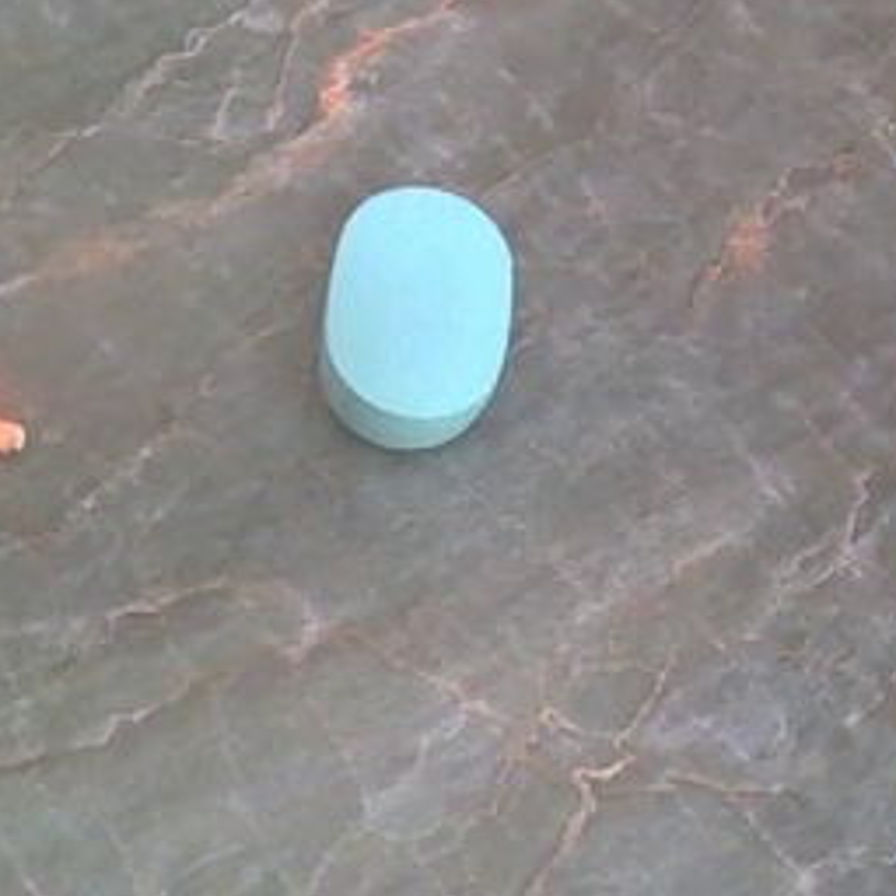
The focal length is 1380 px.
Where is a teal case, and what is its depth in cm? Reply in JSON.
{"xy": [414, 316], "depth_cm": 30.3}
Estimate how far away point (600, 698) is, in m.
0.30
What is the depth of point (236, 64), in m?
0.34
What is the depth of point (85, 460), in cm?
29.1
